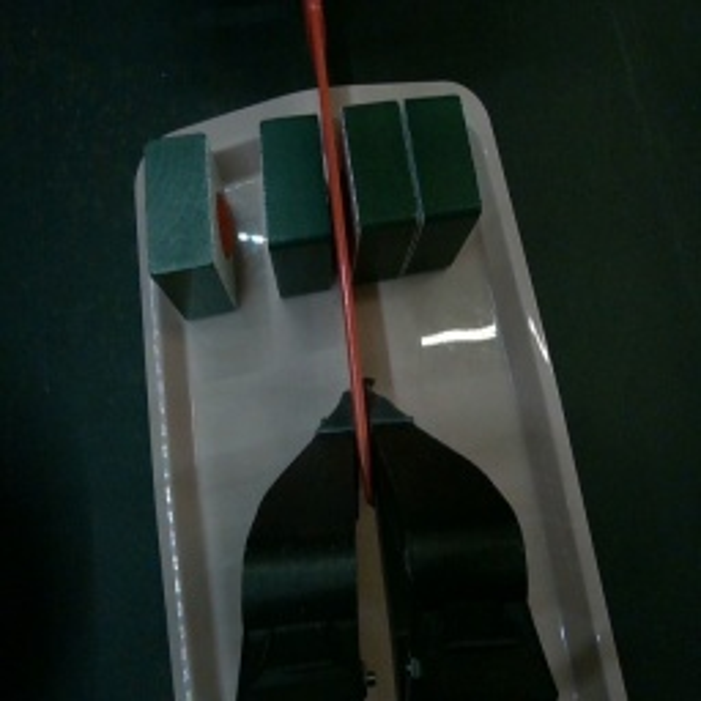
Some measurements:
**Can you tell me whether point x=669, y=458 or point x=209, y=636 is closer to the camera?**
Comparing how far point x=669, y=458 and point x=209, y=636 are from the camera, the nearer is point x=209, y=636.

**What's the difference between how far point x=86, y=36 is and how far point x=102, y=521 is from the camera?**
Compared with point x=102, y=521, point x=86, y=36 is farther from the lens by 1.1 in.

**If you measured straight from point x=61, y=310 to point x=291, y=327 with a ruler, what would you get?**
Measured point to point, point x=61, y=310 and point x=291, y=327 are 3.4 in apart.

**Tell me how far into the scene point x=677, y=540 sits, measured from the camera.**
From where the picture was taken, point x=677, y=540 is about 6.4 in away.

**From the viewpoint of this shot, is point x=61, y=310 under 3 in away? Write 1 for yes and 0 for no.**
0

